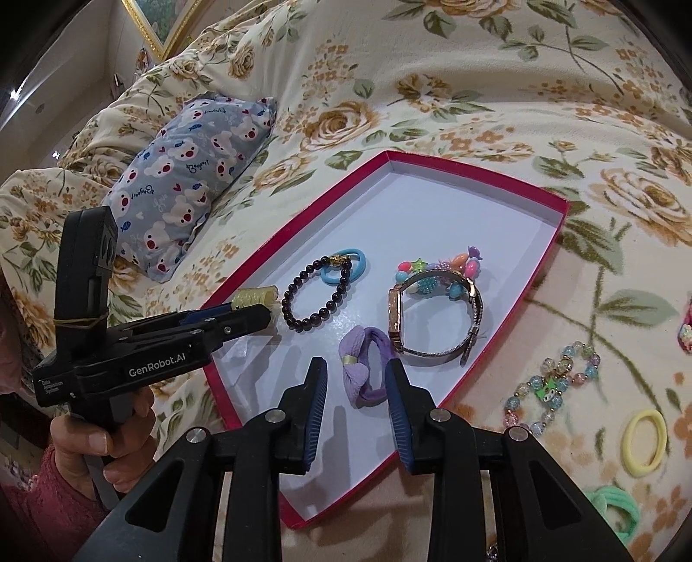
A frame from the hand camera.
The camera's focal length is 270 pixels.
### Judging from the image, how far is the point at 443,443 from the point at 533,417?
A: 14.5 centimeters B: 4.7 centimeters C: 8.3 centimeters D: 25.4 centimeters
C

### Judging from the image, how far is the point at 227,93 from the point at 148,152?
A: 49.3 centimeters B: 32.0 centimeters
B

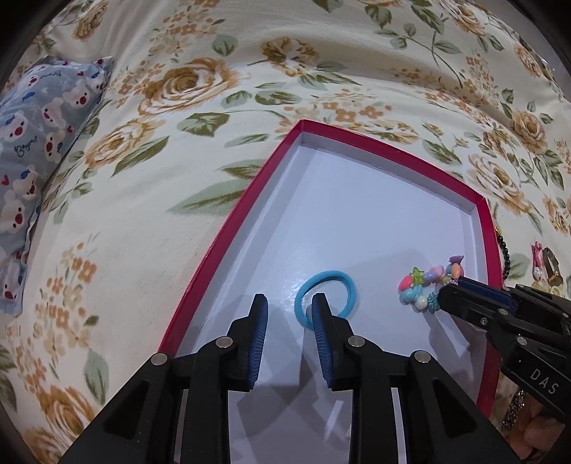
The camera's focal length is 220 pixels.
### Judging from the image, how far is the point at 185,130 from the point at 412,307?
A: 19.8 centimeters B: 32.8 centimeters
B

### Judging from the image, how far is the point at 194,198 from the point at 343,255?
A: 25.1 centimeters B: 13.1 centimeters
B

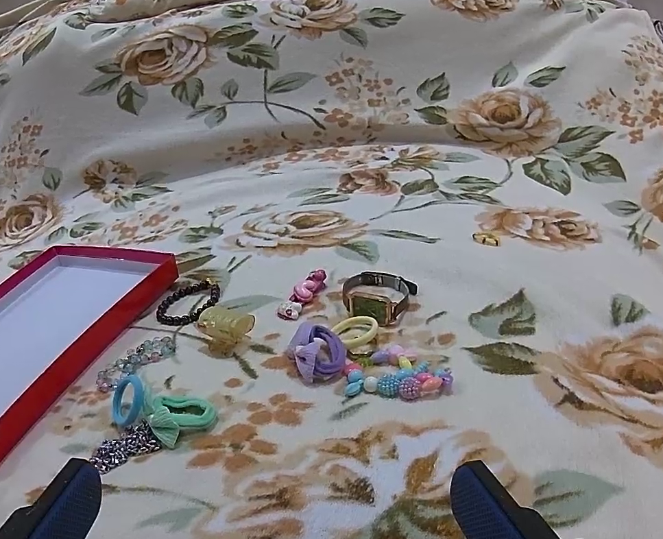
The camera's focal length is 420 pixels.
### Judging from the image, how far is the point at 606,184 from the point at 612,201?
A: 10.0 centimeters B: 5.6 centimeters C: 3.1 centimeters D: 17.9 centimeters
C

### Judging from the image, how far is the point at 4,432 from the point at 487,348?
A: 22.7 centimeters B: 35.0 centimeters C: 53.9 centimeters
B

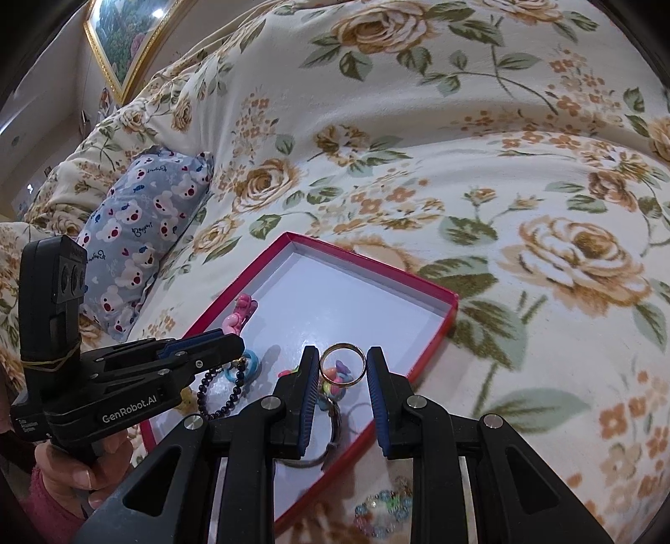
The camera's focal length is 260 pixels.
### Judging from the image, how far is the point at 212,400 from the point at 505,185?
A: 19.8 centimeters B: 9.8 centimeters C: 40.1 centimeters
C

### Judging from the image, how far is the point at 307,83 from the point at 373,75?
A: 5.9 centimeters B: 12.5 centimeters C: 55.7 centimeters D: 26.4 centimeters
B

